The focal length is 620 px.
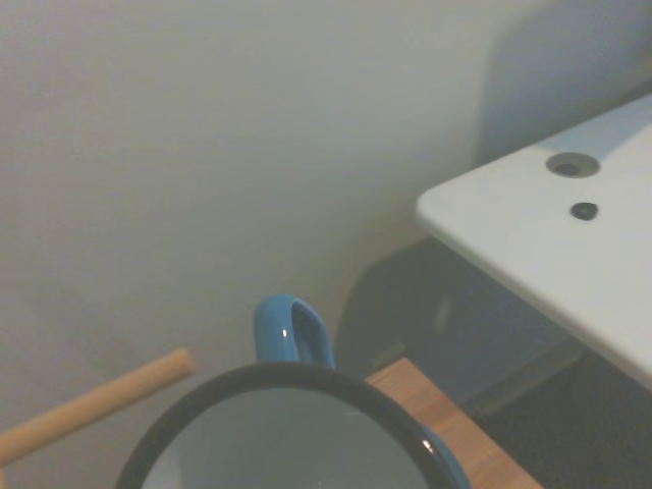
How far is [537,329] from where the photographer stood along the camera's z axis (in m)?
1.301

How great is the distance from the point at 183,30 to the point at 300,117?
6.56 inches

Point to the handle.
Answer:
[294,329]

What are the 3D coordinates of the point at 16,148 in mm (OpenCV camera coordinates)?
(-267, -87, 549)

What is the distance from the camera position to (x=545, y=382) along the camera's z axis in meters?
1.389

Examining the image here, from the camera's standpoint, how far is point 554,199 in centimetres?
73.4

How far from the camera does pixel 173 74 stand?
590 mm

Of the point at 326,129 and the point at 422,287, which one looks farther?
the point at 422,287

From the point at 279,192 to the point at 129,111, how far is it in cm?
20.5

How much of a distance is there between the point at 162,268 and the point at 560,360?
1034 mm

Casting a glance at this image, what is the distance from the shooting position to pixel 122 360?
2.422ft

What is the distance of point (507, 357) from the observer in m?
1.292

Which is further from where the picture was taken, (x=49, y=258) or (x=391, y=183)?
(x=391, y=183)

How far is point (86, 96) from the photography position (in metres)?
0.557

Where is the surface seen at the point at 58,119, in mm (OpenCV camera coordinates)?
(-233, -113, 555)

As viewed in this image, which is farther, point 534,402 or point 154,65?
point 534,402

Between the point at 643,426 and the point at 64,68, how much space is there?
1249 mm

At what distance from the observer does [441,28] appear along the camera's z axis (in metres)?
0.740
